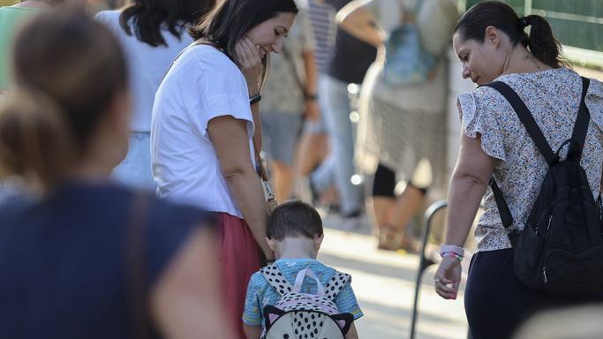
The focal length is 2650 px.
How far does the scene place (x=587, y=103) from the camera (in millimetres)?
8121

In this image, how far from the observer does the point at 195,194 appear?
8.30 m

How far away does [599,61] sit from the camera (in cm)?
1375

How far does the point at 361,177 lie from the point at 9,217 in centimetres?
1655

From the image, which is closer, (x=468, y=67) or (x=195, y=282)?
(x=195, y=282)

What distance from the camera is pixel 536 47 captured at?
836 cm

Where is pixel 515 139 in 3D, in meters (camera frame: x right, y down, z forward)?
(0.64, -0.09, 8.00)

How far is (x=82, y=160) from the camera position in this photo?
4280 mm

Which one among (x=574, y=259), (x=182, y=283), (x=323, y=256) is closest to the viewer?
(x=182, y=283)

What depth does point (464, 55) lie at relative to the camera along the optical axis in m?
8.40

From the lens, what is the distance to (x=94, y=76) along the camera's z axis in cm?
421

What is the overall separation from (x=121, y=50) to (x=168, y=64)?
5326mm

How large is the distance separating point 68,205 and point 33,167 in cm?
9

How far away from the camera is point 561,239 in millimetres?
7769

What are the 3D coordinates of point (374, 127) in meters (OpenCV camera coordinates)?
(0.49, -0.28, 17.85)

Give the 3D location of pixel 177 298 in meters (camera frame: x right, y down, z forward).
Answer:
(-0.19, 0.20, 4.14)

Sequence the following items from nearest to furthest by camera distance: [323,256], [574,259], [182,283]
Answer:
[182,283]
[574,259]
[323,256]

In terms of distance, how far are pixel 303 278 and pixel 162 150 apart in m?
0.61

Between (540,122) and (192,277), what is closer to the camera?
(192,277)

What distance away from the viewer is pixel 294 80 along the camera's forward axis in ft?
61.6

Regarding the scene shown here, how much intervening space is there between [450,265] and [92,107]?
13.7ft

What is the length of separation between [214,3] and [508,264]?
7.58 ft

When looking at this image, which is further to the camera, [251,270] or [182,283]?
[251,270]
